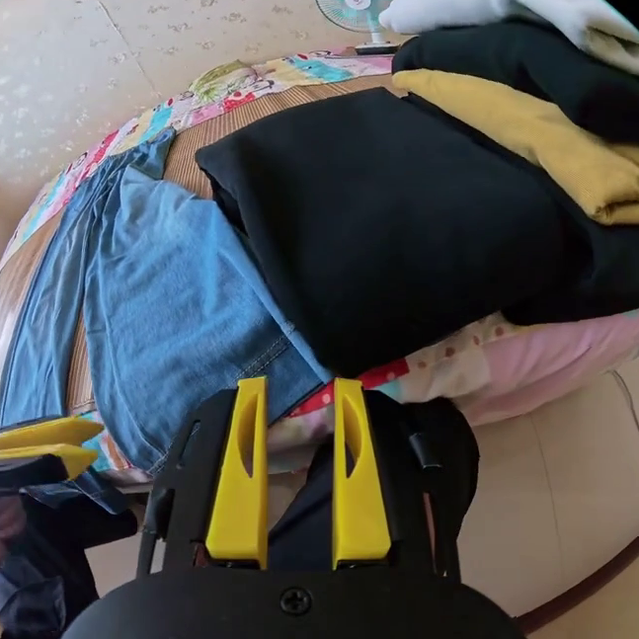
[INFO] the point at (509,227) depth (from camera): 0.154 metres
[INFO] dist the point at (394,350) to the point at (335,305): 0.055 metres
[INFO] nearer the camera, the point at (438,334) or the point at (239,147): The point at (438,334)
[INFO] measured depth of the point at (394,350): 0.193 metres
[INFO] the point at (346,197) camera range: 0.195 metres
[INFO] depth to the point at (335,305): 0.176 metres
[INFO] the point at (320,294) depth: 0.178 metres
